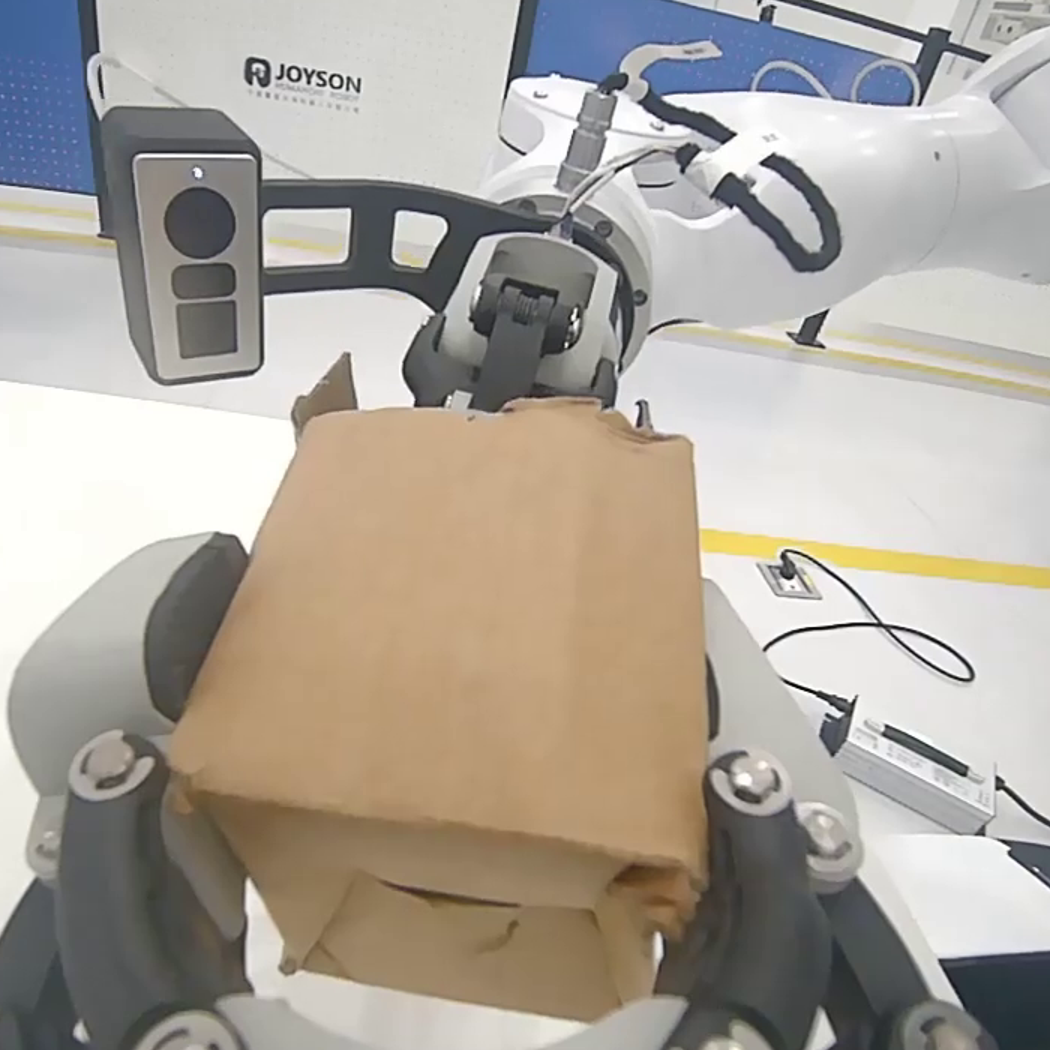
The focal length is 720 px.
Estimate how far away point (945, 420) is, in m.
2.630
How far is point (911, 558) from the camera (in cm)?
183.8
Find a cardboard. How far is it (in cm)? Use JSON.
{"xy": [443, 729], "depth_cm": 8.9}
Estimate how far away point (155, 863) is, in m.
0.078
